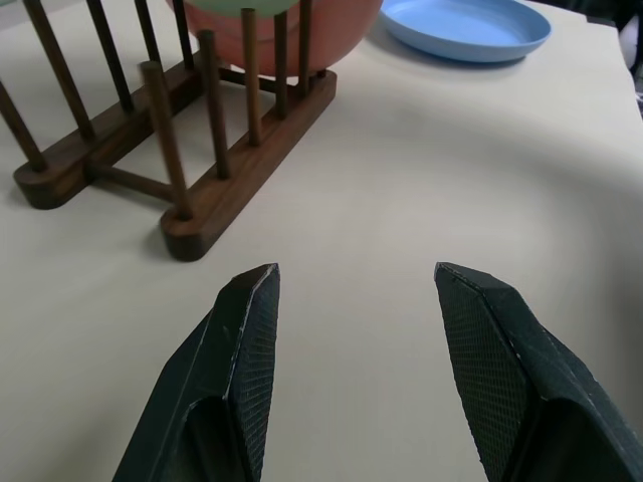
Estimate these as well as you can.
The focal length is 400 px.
What's the distance to the spot at pixel 235,171 from the camera position in millimeters?
=> 231 mm from the camera.
The spot at pixel 209,343 closer than the rack at pixel 251,150?
=> yes
Which is farther from the spot the photo was taken from, the spot at pixel 70,142 or the spot at pixel 462,375?
=> Farther: the spot at pixel 70,142
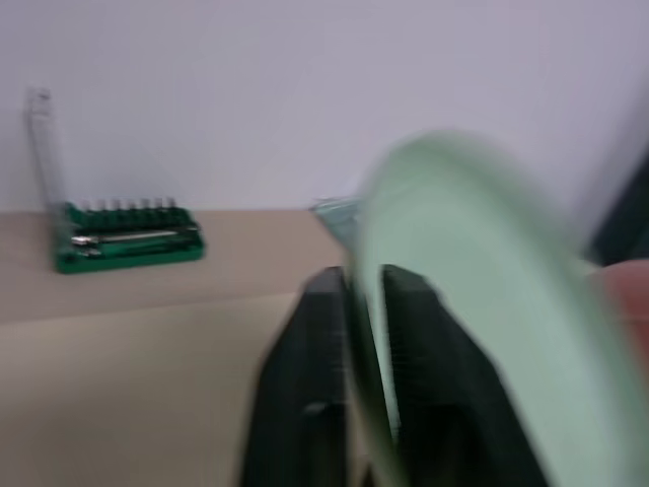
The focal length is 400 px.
What's the distance to the green screwdriver-bit case at pixel 127,238 from the camera position in millimeters?
=> 417 mm from the camera.
The spot at pixel 419,160 closer than the spot at pixel 497,240?
=> yes
Which is farther from the spot the photo was taken from, the spot at pixel 394,342 or the spot at pixel 480,200?
=> Farther: the spot at pixel 480,200
